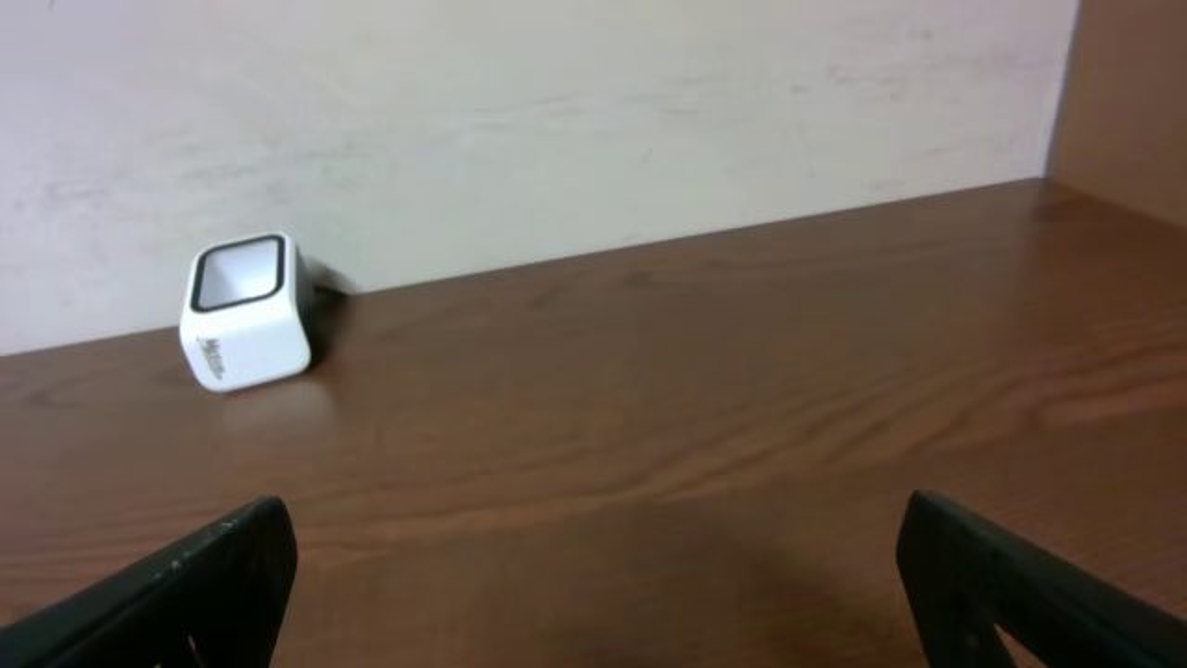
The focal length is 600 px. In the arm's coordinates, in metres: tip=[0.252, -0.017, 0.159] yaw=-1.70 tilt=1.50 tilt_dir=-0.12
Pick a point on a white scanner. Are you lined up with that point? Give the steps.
White scanner: at (245, 310)
Spot straight below the gripper: below the image
Error right in the image ≈ -0.280 m
Error up in the image ≈ 0.338 m
Image right, in the arm's axes = (cos(yaw), sin(yaw)) = (cos(-1.70), sin(-1.70)) = (-0.129, -0.992)
Image up, in the arm's axes = (-sin(yaw), cos(yaw)) = (0.992, -0.129)
Move = error right × image right + error up × image up = -0.280 × (-0.129, -0.992) + 0.338 × (0.992, -0.129) = (0.371, 0.234) m
New position = tip + move = (0.252, -0.017) + (0.371, 0.234) = (0.623, 0.217) m
Length of the move = √(0.371² + 0.234²) = 0.439 m
Lined up (within 0.02 m)? 0.439 ≥ 0.02, so no
